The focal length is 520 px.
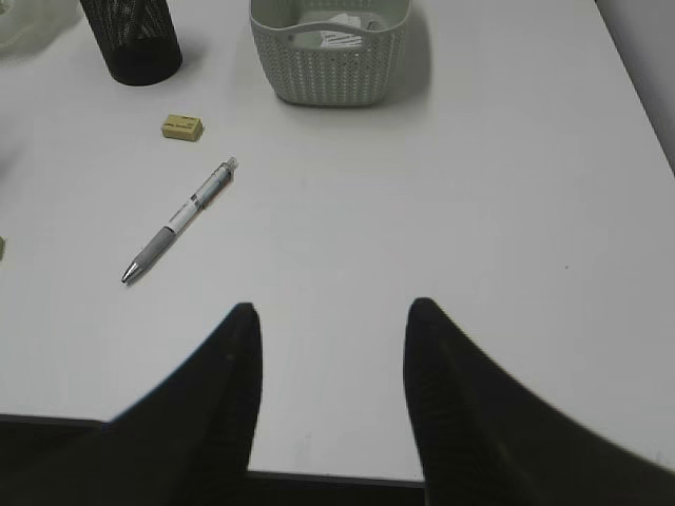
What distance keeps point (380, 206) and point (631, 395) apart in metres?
0.225

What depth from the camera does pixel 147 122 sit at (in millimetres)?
509

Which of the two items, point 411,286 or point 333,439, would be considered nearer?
point 333,439

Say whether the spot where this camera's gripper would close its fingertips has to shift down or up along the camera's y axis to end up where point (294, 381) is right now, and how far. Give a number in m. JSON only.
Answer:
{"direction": "down", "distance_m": 0.074}

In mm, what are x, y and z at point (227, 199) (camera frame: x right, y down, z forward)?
(-97, -29, 447)

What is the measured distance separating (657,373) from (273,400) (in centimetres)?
25.6

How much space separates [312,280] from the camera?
1.295ft

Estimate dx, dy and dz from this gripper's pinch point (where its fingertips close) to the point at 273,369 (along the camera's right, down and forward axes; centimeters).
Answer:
(-4.4, 6.7, 23.1)

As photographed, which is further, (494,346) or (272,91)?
(272,91)

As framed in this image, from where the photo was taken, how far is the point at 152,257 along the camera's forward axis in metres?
0.405

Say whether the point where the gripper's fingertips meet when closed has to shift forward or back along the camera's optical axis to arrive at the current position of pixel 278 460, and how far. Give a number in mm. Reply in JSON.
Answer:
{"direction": "forward", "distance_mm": 197}

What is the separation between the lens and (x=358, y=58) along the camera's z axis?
0.466 m

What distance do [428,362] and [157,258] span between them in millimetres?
350

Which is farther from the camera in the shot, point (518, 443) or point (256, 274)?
point (256, 274)

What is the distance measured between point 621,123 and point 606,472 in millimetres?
512

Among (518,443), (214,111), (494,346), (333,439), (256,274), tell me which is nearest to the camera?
(518,443)

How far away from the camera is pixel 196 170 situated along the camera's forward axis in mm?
469

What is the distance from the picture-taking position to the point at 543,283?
39.1 cm

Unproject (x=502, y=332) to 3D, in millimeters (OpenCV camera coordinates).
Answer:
(115, 70, 366)

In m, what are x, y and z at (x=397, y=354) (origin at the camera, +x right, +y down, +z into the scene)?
(0.039, 0.084, 0.357)

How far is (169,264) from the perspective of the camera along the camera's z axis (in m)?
0.407

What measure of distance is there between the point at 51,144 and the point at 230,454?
0.489 meters

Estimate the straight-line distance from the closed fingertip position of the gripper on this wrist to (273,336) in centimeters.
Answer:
25.5

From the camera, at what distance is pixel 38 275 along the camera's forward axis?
0.403 m

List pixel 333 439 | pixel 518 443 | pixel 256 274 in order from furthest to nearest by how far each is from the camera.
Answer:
pixel 256 274, pixel 333 439, pixel 518 443

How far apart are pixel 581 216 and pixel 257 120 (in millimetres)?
306

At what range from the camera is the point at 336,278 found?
395 millimetres
